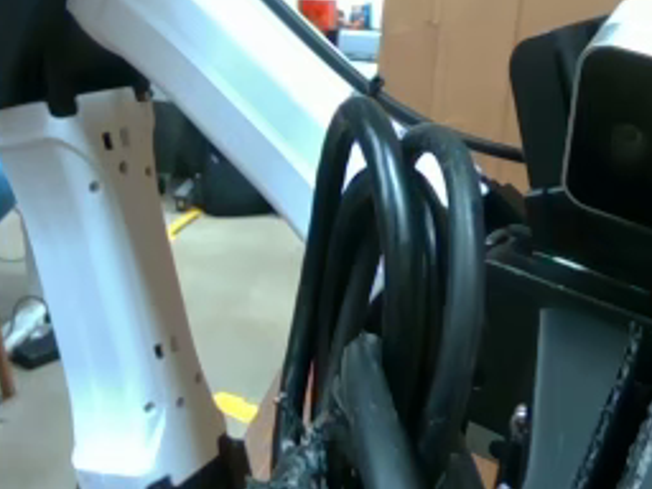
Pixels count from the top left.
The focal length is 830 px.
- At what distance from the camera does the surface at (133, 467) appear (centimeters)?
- 41.0 centimeters.
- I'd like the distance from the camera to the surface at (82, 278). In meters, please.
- 0.400 meters.
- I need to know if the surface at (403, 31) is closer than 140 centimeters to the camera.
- Yes.
